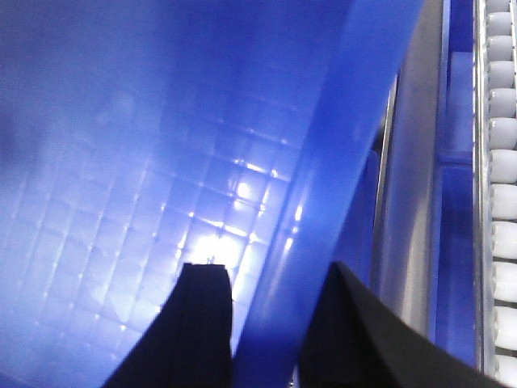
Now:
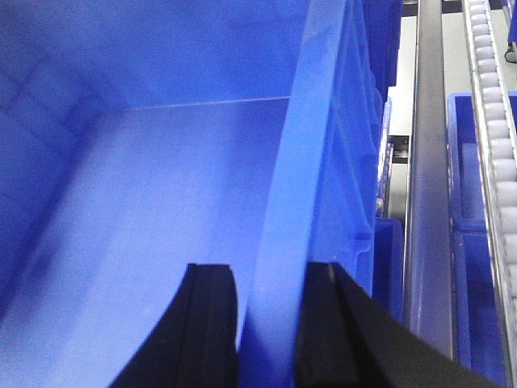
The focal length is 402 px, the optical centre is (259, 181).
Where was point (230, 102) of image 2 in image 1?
out of view
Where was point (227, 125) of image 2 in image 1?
out of view
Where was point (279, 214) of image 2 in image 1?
moved
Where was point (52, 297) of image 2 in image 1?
[18, 155]
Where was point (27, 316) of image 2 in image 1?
out of view
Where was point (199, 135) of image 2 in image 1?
out of view
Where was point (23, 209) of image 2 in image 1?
out of view
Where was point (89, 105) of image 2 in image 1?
out of view
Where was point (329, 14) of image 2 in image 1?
out of view
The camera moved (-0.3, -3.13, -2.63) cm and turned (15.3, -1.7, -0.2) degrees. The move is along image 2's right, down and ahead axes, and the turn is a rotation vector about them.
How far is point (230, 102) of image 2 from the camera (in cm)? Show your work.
Same point in image 1: out of view, so can't triangulate
Depth by eye ≈ 37.2 cm
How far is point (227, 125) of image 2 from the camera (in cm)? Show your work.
Same point in image 1: out of view, so can't triangulate
Depth by eye ≈ 34.9 cm
